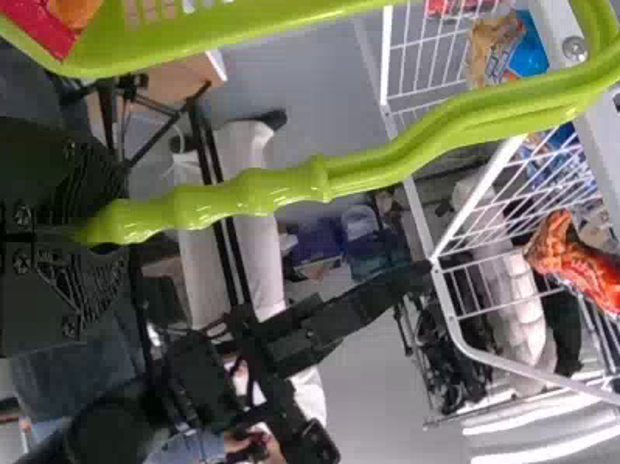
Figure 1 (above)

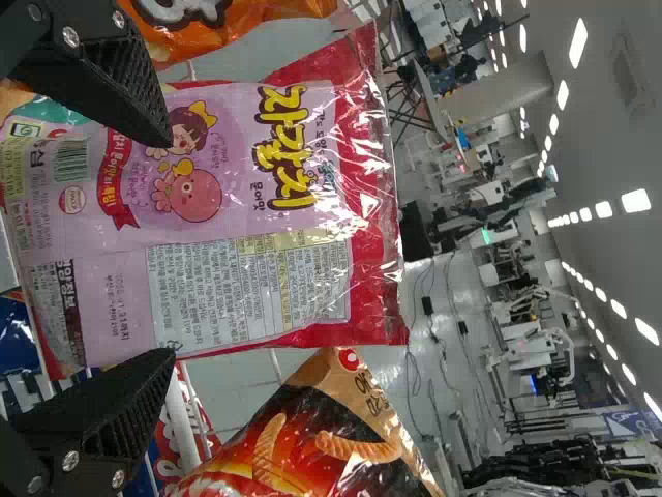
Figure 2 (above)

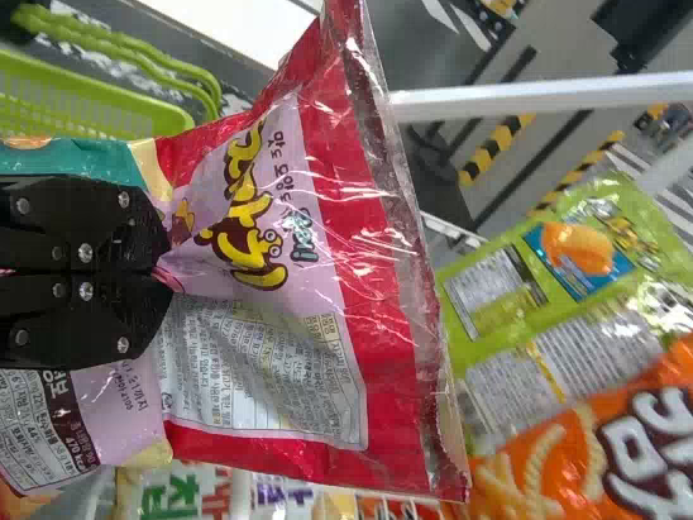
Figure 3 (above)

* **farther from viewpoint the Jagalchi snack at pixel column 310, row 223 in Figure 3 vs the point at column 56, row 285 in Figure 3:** The Jagalchi snack at pixel column 310, row 223 in Figure 3.
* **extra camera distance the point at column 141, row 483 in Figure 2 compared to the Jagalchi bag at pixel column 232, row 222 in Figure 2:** 64 mm.
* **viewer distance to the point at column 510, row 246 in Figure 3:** 405 mm.
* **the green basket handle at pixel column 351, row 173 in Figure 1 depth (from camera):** 162 mm.
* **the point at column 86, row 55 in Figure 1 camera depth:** 298 mm.
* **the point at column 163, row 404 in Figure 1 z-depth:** 539 mm.
